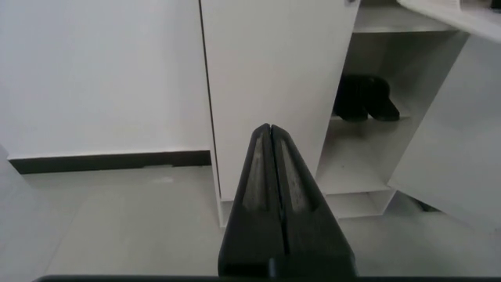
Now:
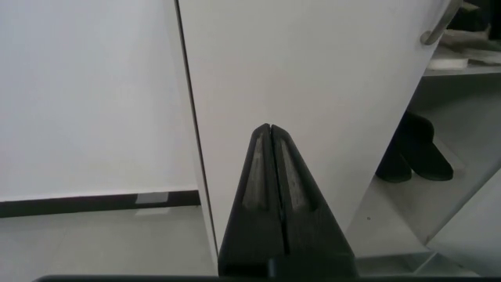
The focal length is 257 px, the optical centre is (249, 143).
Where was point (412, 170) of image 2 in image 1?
[368, 114]
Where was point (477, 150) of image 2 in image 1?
[419, 95]
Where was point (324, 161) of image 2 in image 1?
[291, 94]
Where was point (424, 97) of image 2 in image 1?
[385, 62]
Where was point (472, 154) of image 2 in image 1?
[416, 100]
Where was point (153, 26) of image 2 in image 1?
out of view
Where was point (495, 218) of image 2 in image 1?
[433, 151]
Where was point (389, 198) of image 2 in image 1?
[360, 152]
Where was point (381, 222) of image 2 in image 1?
[351, 169]
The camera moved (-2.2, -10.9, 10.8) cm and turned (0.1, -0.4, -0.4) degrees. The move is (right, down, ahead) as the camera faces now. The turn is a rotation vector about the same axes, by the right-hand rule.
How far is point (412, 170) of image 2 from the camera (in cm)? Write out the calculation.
Match in image 1: (368, 114)
Lens distortion: small
Corrected for the turn = (368, 114) rotated by (-0.1, 0.4, 0.4) degrees = (370, 115)
Disparity in y = 115 - 170 = -55 px
Pixels from centre = 115 - 143 = -28 px
Depth = (focal length · move down - pixels from centre · move ahead) / disparity = (257 · (-10.9) - (-28) · 10.8) / (-55) = (-2801.3 - (-302.4)) / (-55) = -2498.9 / (-55) = 45.4 cm
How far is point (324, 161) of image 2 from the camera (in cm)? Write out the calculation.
Match in image 1: (291, 94)
Lens distortion: small
Corrected for the turn = (291, 94) rotated by (-0.1, 0.4, 0.4) degrees = (293, 95)
Disparity in y = 95 - 161 = -66 px
Pixels from centre = 95 - 143 = -48 px
Depth = (focal length · move down - pixels from centre · move ahead) / disparity = (257 · (-10.9) - (-48) · 10.8) / (-66) = (-2801.3 - (-518.4)) / (-66) = -2282.9 / (-66) = 34.6 cm
